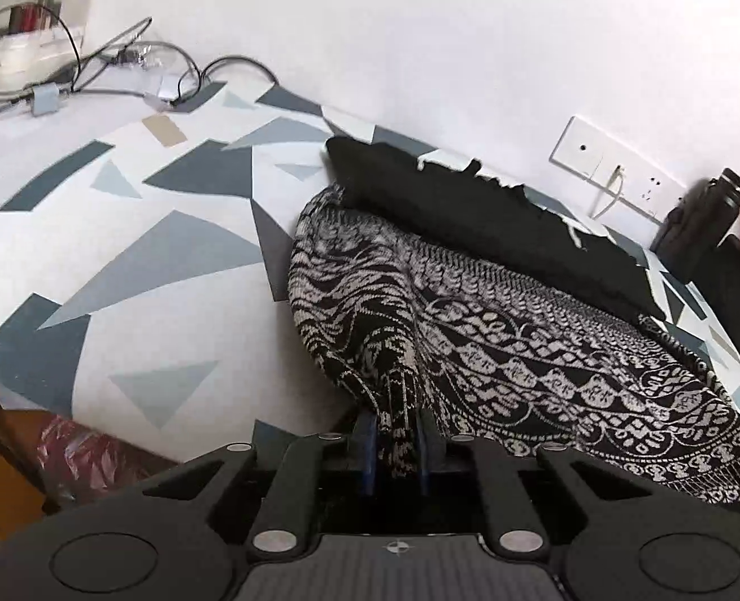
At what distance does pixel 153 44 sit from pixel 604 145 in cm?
78.2

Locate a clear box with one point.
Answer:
[38,52]

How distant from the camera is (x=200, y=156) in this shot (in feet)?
1.271

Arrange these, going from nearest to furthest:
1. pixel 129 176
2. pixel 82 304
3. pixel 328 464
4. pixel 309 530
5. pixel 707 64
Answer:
pixel 309 530 → pixel 328 464 → pixel 82 304 → pixel 129 176 → pixel 707 64

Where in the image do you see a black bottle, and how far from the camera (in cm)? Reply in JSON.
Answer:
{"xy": [705, 217], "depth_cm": 56.8}

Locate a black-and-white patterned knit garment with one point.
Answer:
[508,340]

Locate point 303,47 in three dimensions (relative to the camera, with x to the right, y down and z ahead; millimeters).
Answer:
(-110, -397, 568)

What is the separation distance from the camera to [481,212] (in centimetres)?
42.4

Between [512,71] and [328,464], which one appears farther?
[512,71]

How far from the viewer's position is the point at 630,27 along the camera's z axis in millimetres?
462

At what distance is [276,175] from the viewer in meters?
0.401

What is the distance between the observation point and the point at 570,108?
0.563 metres

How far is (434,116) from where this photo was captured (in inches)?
24.05

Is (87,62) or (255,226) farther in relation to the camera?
(87,62)

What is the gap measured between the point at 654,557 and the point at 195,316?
0.797ft

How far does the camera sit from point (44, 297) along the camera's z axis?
202 mm

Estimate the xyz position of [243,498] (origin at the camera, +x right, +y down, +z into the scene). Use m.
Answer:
(-0.027, 0.041, 0.078)

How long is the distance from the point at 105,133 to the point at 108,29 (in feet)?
1.337

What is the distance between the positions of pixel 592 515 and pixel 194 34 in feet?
2.531

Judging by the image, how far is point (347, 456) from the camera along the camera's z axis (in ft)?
0.319
